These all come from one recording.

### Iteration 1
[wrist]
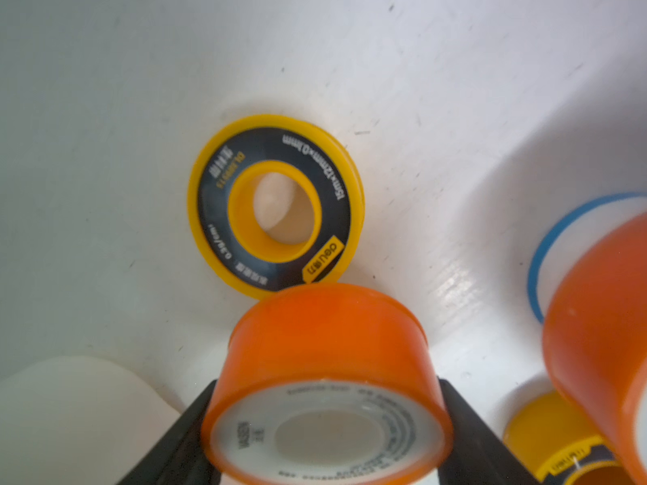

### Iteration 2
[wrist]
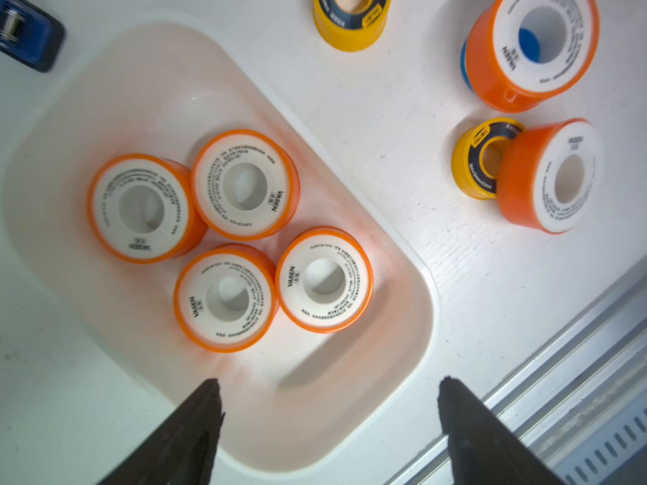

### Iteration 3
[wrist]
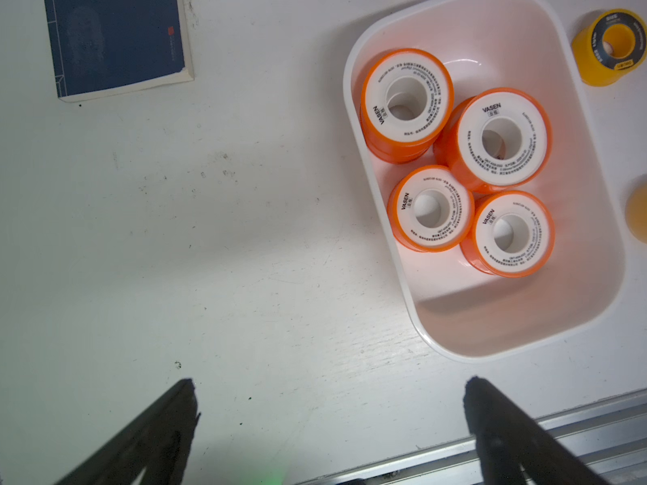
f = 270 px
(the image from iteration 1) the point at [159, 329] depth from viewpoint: 0.124 metres
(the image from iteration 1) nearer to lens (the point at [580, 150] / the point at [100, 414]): The point at [580, 150]
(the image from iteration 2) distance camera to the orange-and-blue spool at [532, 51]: 0.163 metres
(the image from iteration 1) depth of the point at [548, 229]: 0.087 metres
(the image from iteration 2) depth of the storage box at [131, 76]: 0.170 metres
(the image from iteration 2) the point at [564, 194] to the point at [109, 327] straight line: 0.304 metres
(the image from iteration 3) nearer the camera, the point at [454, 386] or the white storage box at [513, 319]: The white storage box at [513, 319]
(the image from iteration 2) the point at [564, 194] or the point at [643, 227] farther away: The point at [643, 227]
